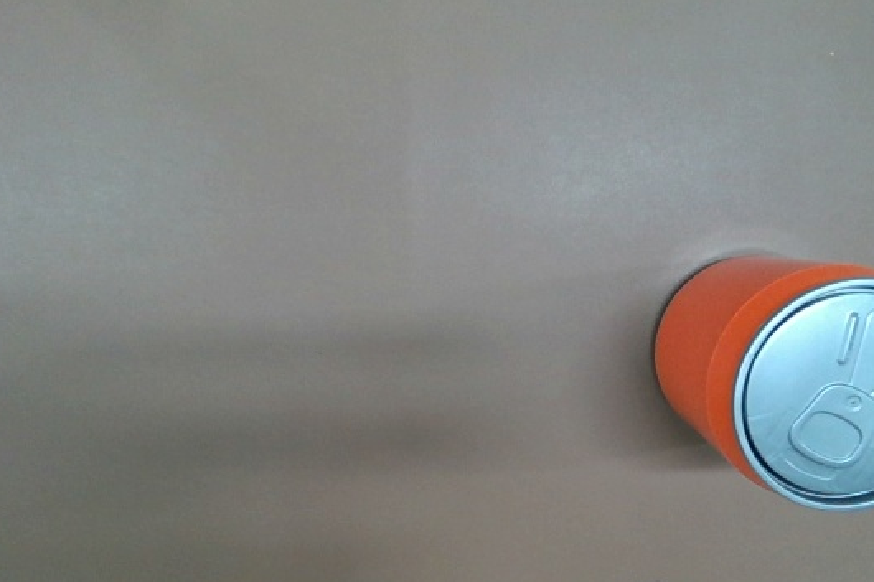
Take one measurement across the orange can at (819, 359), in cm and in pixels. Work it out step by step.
Actual span ≈ 17.1 cm
Opposite edges: (762, 485), (862, 266)
Span in the image = √((862 - 762)² + (485 - 266)²) = 241 px
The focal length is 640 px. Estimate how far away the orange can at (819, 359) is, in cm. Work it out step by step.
Depth = focal length × actual span / span in the image = 640 × 17.1 / 241 = 45.4 cm
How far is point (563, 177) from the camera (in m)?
0.612
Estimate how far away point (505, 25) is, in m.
0.586
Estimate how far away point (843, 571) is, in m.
0.683
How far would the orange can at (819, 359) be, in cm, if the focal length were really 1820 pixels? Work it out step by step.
Depth = focal length × actual span / span in the image = 1820 × 17.1 / 241 = 129.1 cm
